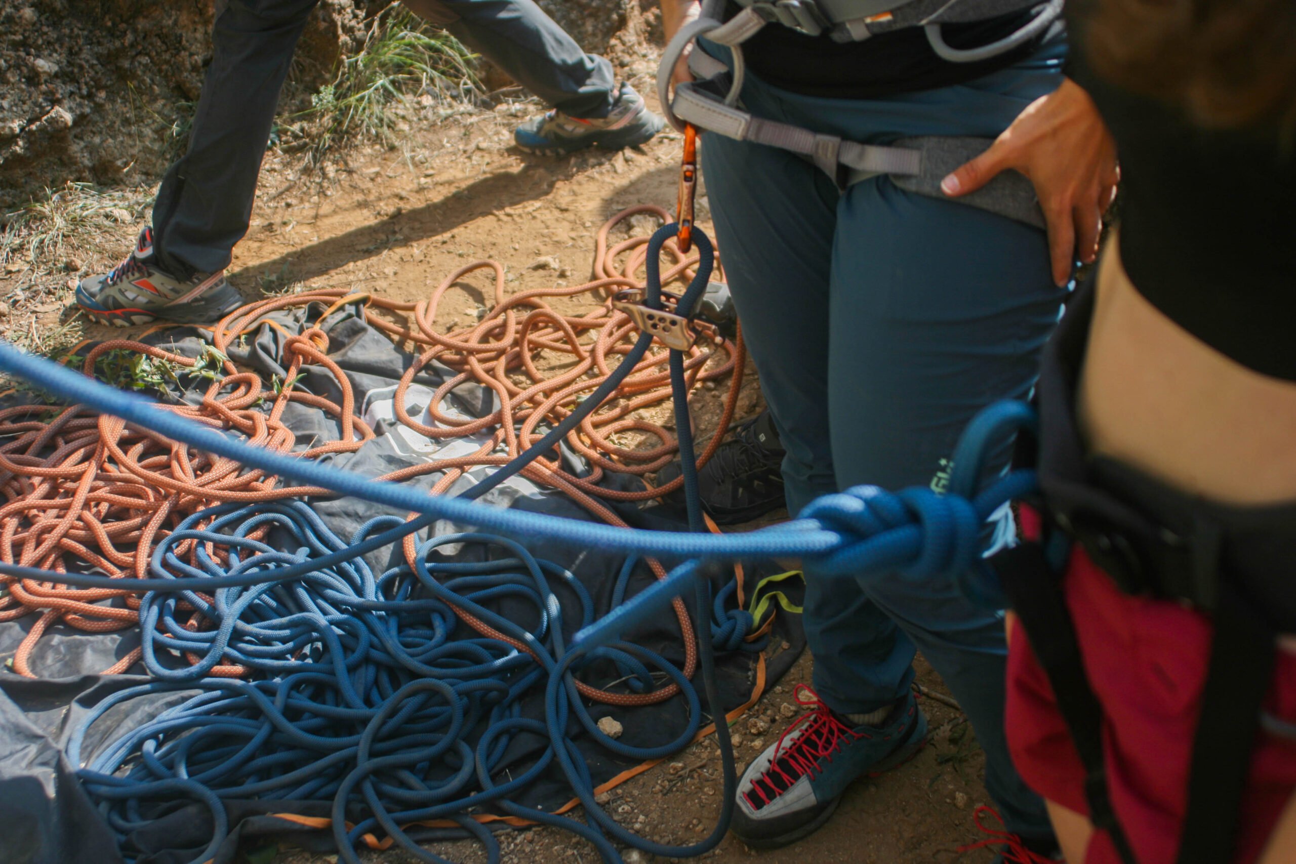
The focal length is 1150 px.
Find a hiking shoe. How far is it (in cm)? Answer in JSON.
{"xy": [818, 770], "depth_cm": 133.9}
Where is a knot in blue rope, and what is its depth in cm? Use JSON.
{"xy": [897, 531], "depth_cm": 76.2}
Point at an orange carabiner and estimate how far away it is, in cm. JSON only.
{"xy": [687, 189], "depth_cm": 109.7}
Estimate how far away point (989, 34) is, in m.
0.90
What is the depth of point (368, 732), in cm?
148.2
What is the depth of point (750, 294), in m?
1.12
